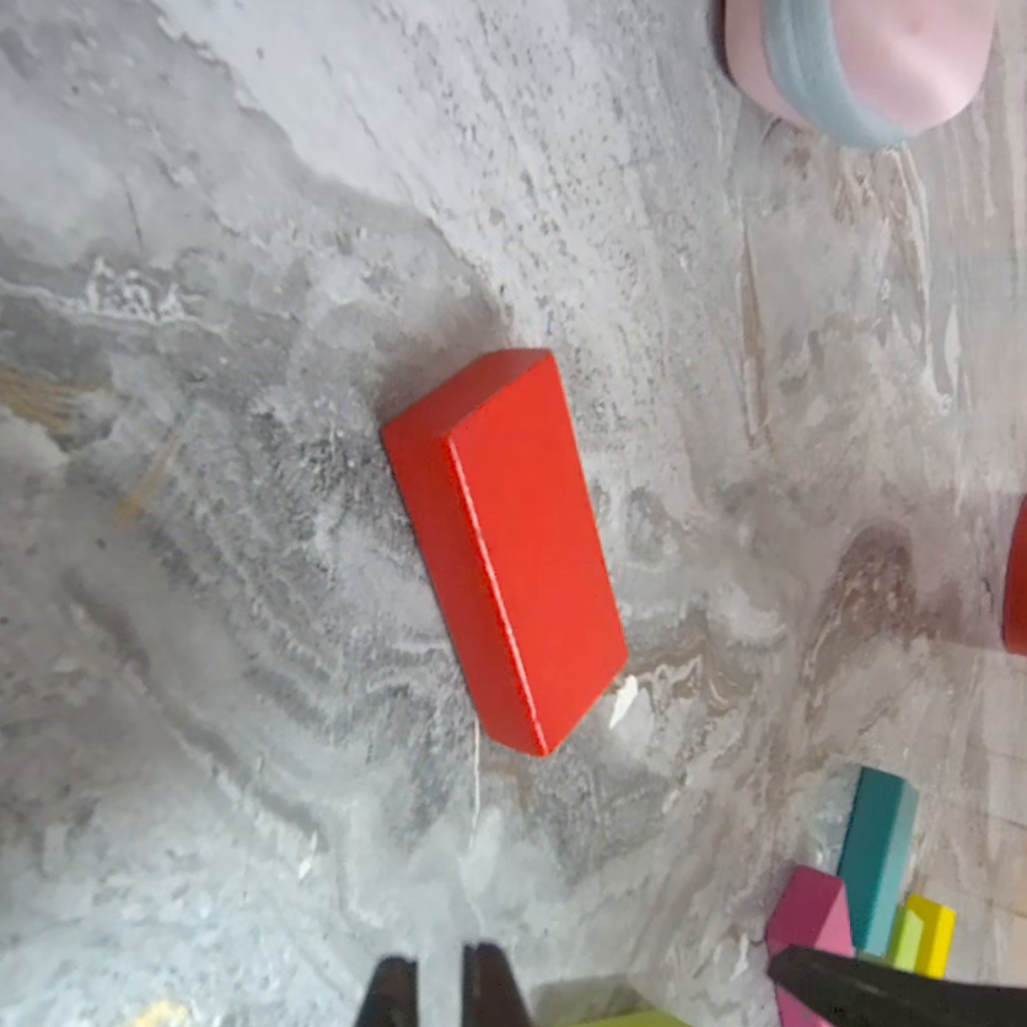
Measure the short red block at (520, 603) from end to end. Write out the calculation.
Real size: about 6.3 cm
Edge pixels: (463, 372), (556, 748)
Size in the image = sqrt((556 - 463)^2 + (748 - 372)^2) = 387 px
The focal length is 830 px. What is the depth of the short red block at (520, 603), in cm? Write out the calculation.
Depth = focal length * real size / size in the image = 830 * 6.3 / 387 = 13.5 cm
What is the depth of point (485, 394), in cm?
12.4
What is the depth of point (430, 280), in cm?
13.2
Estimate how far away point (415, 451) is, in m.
0.123
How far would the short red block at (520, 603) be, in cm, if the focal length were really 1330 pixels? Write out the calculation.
Depth = focal length * real size / size in the image = 1330 * 6.3 / 387 = 21.7 cm
